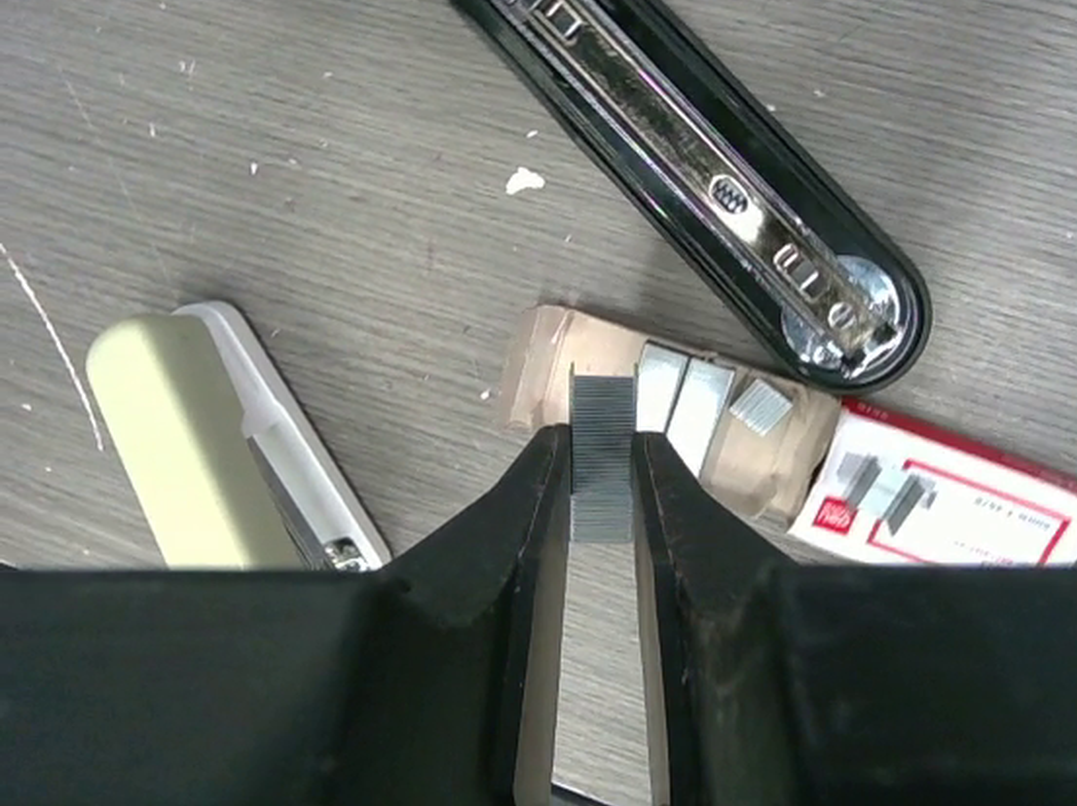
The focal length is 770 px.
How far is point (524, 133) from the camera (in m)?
0.205
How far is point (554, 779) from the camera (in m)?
0.258
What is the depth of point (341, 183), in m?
0.219
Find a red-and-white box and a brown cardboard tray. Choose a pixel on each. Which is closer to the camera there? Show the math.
Red-and-white box: pixel (965, 511), depth ≈ 19.4 cm
Brown cardboard tray: pixel (552, 365), depth ≈ 22.0 cm
Depths: 19.4 < 22.0
Closer: red-and-white box
